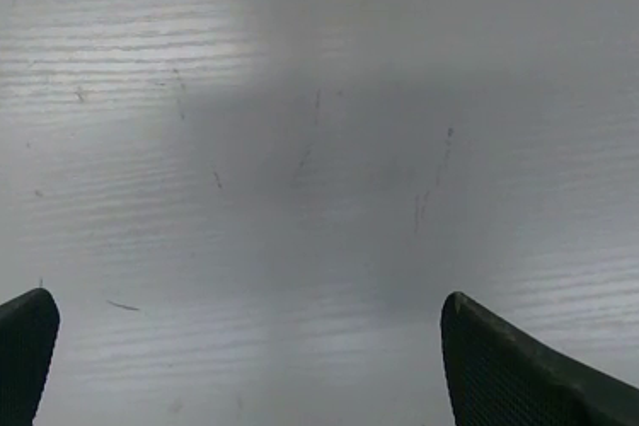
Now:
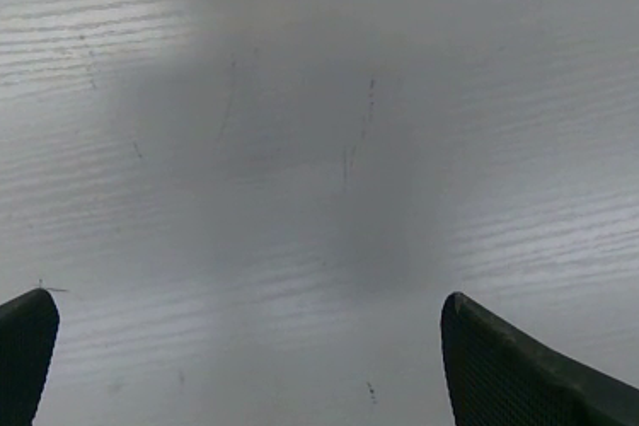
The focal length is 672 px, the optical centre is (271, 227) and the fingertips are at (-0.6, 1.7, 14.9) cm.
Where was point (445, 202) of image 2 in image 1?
[513, 252]
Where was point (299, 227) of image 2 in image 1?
[366, 264]
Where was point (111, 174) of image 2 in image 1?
[191, 201]
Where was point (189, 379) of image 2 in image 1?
[247, 404]
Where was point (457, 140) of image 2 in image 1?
[530, 191]
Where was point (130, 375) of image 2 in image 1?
[190, 396]
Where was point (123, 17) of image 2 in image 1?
[217, 54]
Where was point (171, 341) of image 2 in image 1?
[232, 366]
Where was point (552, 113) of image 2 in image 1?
[629, 171]
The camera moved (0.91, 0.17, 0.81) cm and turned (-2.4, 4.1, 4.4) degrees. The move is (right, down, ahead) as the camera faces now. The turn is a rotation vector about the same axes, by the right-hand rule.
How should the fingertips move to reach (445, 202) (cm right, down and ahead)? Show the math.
Same point in image 1: (513, 252)
Lens distortion: small, but there's too little parallax to triangulate reliably
Depth by eye ≈ 27.4 cm
Right of the camera = (x - centre x) · depth / focal length = (445 - 271) · 27.4 / 672 = 7.1 cm
Down from the camera = (y - centre y) · depth / focal length = (202 - 227) · 27.4 / 672 = -1.0 cm
Offset = (right, down, depth) - fingertips = (7.1, -1.0, 27.4) - (-0.6, 1.7, 14.9) = (7.7, -2.7, 12.5) cm
Would the fingertips close on that exact spot? no
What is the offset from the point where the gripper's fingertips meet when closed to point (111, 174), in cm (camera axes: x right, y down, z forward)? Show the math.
Same point in image 1: (191, 201)
Lens distortion: small
Without the rotation = (191, 201) rotated by (2.4, -4.1, -4.4) degrees = (139, 180)
Disparity in x = 139 - 111 = 28 px
Pixels from centre = 139 - 271 = -132 px
Depth = (focal length · move right - pixels from centre · move ahead) / disparity = (672 · 0.91 - (-132) · 0.81) / 28 = (611.52 - (-106.92)) / 28 = 718.44 / 28 = 25.7 cm
Right of the camera = (x - centre x) · depth / focal length = (111 - 271) · 25.7 / 672 = -6.1 cm
Down from the camera = (y - centre y) · depth / focal length = (174 - 227) · 25.7 / 672 = -2.0 cm
Offset = (right, down, depth) - fingertips = (-6.1, -2.0, 25.7) - (-0.6, 1.7, 14.9) = (-5.5, -3.7, 10.8) cm
Would the fingertips close on that exact spot? no
